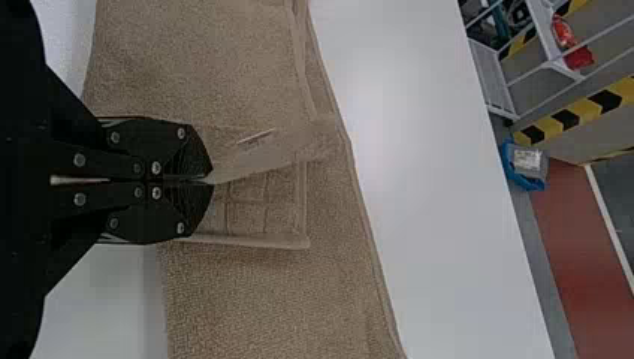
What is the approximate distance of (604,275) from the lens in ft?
6.620

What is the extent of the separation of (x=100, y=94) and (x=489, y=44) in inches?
109.77

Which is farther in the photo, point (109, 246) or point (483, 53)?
point (483, 53)

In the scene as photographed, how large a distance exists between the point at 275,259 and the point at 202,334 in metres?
0.067

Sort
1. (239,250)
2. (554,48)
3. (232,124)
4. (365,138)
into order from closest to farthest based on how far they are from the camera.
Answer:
(239,250) < (232,124) < (365,138) < (554,48)

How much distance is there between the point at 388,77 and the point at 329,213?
20.1 cm

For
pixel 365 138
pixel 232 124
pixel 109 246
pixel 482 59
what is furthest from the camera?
pixel 482 59

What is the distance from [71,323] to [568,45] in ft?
7.258

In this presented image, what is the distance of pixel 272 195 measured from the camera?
25.3cm

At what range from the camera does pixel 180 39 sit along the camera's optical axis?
0.873ft

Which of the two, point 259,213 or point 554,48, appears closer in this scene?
point 259,213

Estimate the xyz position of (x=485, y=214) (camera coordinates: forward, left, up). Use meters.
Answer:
(0.380, -0.192, -0.043)

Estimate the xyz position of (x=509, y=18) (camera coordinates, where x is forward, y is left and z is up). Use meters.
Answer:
(2.291, -1.334, 1.136)

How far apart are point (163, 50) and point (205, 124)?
0.071 metres

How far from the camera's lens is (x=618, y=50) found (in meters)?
1.639

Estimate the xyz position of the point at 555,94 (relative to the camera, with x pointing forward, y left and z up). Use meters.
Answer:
(1.878, -1.364, 0.486)

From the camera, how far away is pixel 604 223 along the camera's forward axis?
2275 millimetres

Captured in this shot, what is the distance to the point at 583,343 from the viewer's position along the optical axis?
1.677m

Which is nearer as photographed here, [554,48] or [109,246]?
[109,246]

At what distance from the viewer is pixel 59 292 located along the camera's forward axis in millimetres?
182

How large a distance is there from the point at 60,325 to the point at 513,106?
243.3 centimetres

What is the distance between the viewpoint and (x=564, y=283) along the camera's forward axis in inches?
70.60

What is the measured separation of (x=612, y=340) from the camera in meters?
1.797
